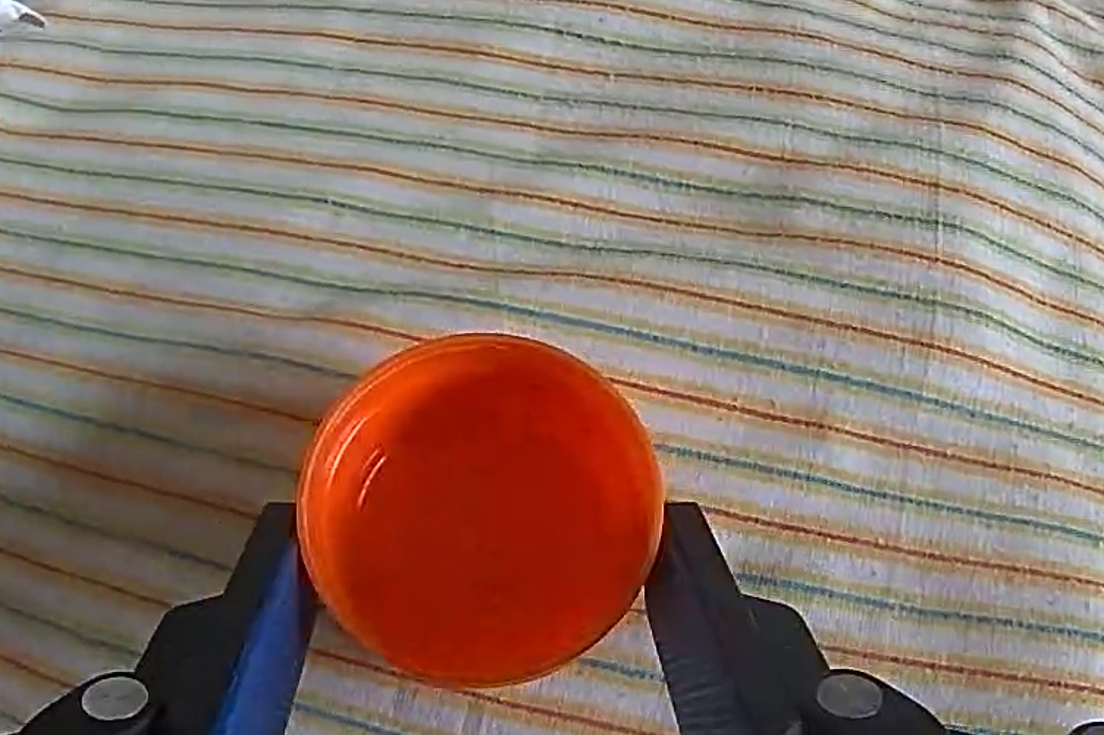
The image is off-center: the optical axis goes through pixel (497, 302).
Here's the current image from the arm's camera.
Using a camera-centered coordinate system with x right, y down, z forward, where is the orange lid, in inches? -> (0.0, 1.1, 4.7)
